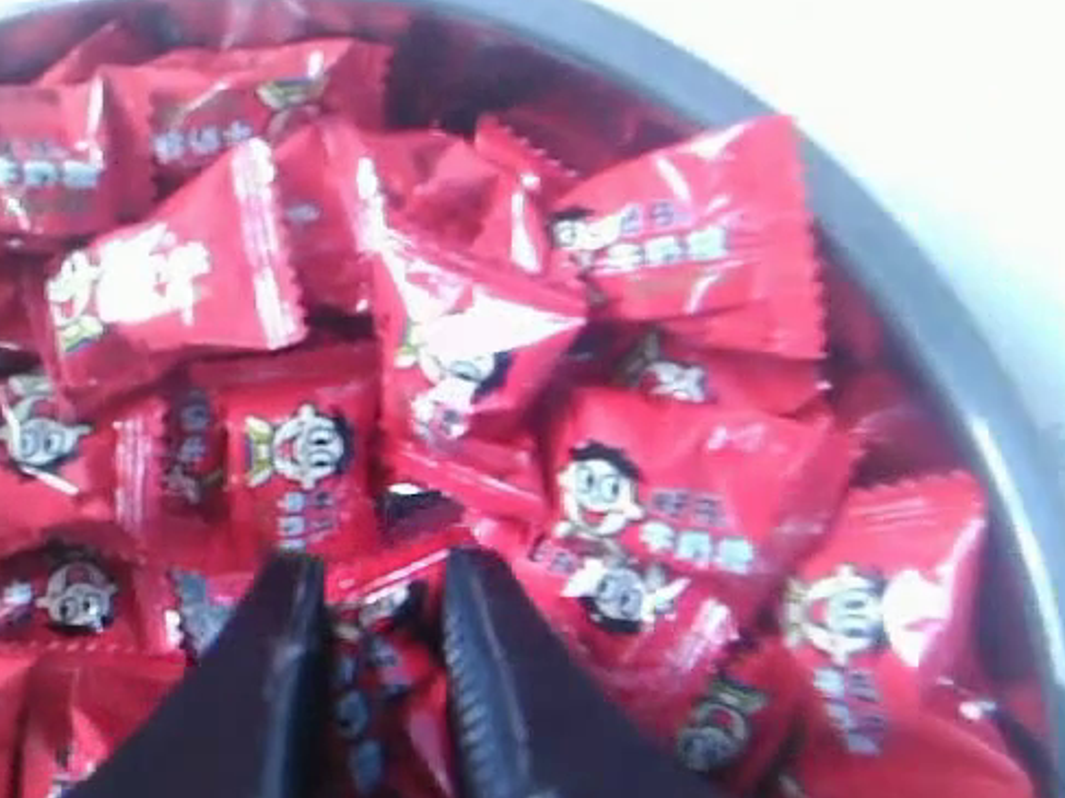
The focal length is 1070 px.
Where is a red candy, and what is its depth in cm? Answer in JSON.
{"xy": [687, 235], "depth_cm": 13.6}
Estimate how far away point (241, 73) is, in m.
0.151
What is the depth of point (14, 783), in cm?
16.0
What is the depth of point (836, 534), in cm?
14.3
